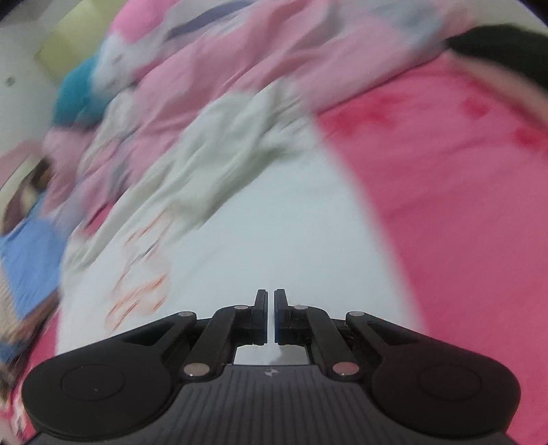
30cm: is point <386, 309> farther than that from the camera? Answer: No
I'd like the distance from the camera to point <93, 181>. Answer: ~55.7cm
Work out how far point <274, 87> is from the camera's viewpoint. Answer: ~28.6cm
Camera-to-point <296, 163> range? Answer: ~28.4cm
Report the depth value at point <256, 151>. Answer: ~28.8cm
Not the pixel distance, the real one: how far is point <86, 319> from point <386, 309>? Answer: ~41.7cm
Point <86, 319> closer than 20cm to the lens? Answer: No
